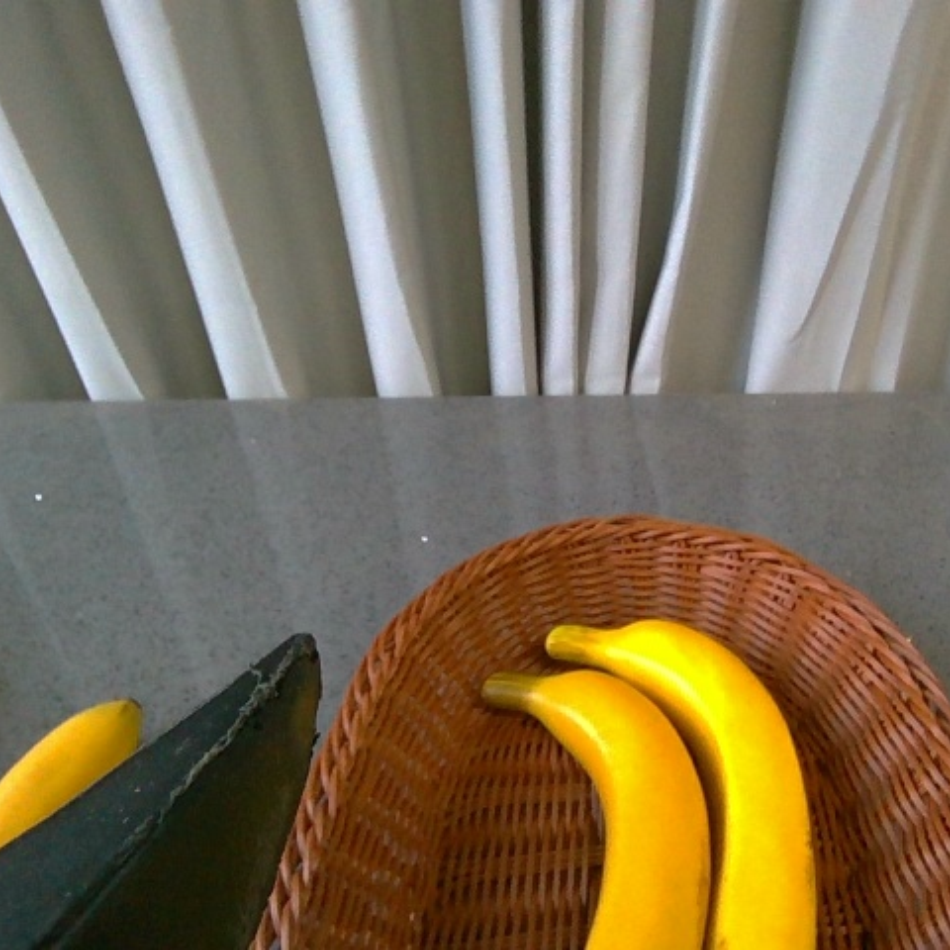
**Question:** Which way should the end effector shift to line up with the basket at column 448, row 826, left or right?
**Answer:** Left.

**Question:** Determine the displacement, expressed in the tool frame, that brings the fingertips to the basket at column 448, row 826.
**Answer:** Left: 63 mm, then down: 214 mm, then forward: 133 mm.

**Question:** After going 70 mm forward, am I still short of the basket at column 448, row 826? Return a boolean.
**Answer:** True

